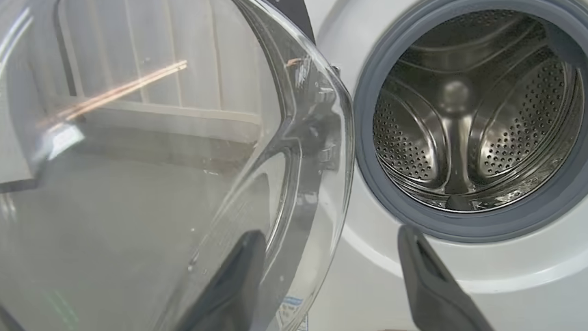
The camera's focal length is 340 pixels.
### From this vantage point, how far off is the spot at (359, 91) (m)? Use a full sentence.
The camera sees the spot at (359, 91) at a depth of 0.420 m.

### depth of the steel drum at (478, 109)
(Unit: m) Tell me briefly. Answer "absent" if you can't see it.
The depth at the steel drum at (478, 109) is 0.657 m.

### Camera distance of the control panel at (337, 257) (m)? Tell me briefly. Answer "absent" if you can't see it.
absent

